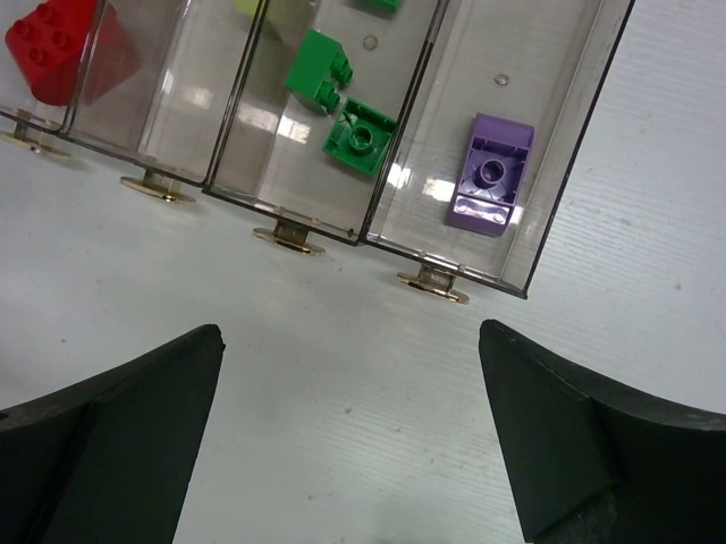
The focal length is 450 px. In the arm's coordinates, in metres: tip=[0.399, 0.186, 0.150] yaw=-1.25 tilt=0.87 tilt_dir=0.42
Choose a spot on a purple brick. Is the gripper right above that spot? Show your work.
Purple brick: pixel (490, 172)
Spot straight below the gripper: (380, 305)
Gap right in the image ≈ 0.062 m
Gap up in the image ≈ 0.073 m
Image right, in the arm's axes = (cos(yaw), sin(yaw)) = (cos(-1.25), sin(-1.25)) = (0.315, -0.949)
Image up, in the arm's axes = (-sin(yaw), cos(yaw)) = (0.949, 0.315)
Move = gap right × image right + gap up × image up = 0.062 × (0.315, -0.949) + 0.073 × (0.949, 0.315) = (0.089, -0.036) m
New position = tip + move = (0.399, 0.186) + (0.089, -0.036) = (0.488, 0.150) m
Distance to move = √(0.089² + (-0.036)²) = 0.096 m
Lined up (within 0.02 m)? 0.096 ≥ 0.02, so no
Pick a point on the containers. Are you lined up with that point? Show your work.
Containers: pixel (545, 68)
Spot straight below the gripper: (380, 305)
Gap right in the image ≈ 0.095 m
Gap up in the image ≈ 0.134 m
Image right, in the arm's axes = (cos(yaw), sin(yaw)) = (cos(-1.25), sin(-1.25)) = (0.315, -0.949)
Image up, in the arm's axes = (-sin(yaw), cos(yaw)) = (0.949, 0.315)
Move = gap right × image right + gap up × image up = 0.095 × (0.315, -0.949) + 0.134 × (0.949, 0.315) = (0.157, -0.048) m
New position = tip + move = (0.399, 0.186) + (0.157, -0.048) = (0.556, 0.138) m
Distance to move = √(0.157² + (-0.048)²) = 0.164 m
Lined up (within 0.02 m)? 0.164 ≥ 0.02, so no
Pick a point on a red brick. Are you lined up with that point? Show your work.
Red brick: pixel (57, 40)
Spot straight below the gripper: (380, 305)
Gap right in the image ≈ -0.169 m
Gap up in the image ≈ 0.148 m
Image right, in the arm's axes = (cos(yaw), sin(yaw)) = (cos(-1.25), sin(-1.25)) = (0.315, -0.949)
Image up, in the arm's axes = (-sin(yaw), cos(yaw)) = (0.949, 0.315)
Move = gap right × image right + gap up × image up = -0.169 × (0.315, -0.949) + 0.148 × (0.949, 0.315) = (0.087, 0.207) m
New position = tip + move = (0.399, 0.186) + (0.087, 0.207) = (0.486, 0.393) m
Distance to move = √(0.087² + 0.207²) = 0.225 m
Lined up (within 0.02 m)? 0.225 ≥ 0.02, so no
